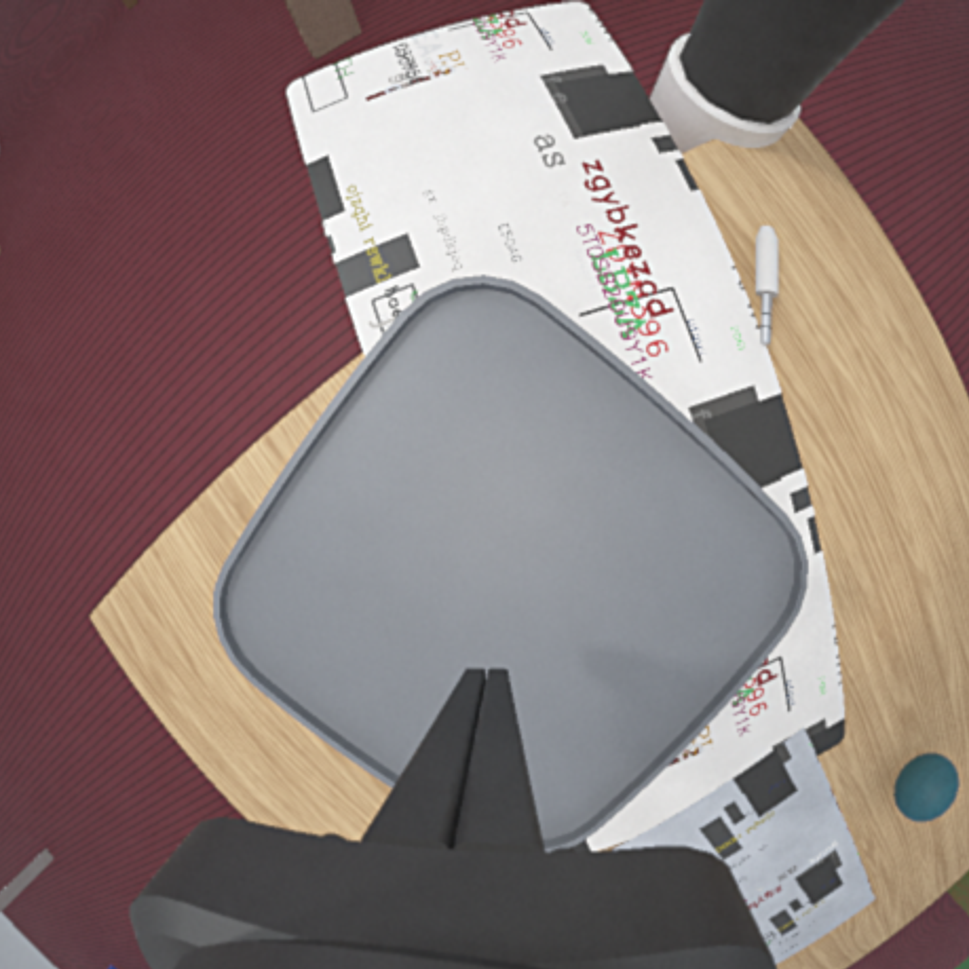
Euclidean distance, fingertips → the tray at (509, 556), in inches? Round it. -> It measures 4 inches.
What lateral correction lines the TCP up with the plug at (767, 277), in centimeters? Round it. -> 15 centimeters to the right.
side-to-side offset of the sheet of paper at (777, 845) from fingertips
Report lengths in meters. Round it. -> Close to 0.21 meters to the right.
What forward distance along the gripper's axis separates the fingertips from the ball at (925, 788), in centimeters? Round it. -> Approximately 7 centimeters.
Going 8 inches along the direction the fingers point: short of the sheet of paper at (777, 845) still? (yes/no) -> No.
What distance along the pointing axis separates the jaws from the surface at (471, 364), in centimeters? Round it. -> Looks like 9 centimeters.
